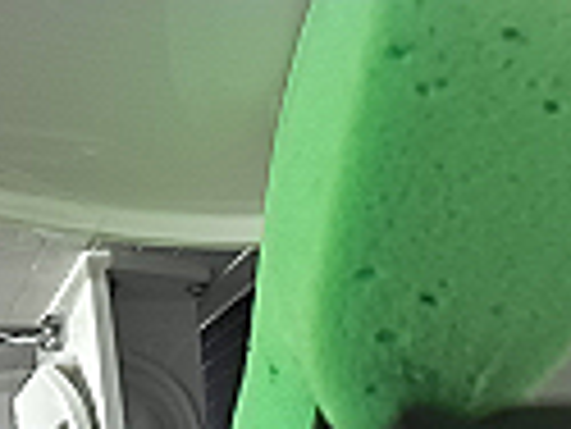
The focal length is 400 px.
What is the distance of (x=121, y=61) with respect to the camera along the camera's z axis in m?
0.177

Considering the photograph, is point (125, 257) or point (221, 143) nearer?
point (221, 143)

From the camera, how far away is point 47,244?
679mm

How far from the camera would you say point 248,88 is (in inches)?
7.82

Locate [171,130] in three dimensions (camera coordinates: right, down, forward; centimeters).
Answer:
(-5.7, -4.3, 20.2)

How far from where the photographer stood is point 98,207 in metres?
0.214

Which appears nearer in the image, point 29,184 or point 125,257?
point 29,184

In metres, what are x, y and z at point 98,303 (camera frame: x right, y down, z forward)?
(-0.329, 0.157, 0.704)

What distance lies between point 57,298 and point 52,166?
71.9 centimetres

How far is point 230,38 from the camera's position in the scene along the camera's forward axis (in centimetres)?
18.2

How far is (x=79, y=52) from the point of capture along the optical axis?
0.171m

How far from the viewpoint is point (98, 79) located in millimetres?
179

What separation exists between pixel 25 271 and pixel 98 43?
0.687 metres

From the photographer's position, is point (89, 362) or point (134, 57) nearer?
point (134, 57)

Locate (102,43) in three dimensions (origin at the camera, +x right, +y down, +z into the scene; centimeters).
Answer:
(-7.8, -7.3, 17.1)

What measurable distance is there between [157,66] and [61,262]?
65.6cm

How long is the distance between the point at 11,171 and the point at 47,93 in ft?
0.146

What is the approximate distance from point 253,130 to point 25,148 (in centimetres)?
10.9

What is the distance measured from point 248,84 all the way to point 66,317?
746mm

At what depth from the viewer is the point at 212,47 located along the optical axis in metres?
0.182

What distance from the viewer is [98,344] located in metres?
0.672
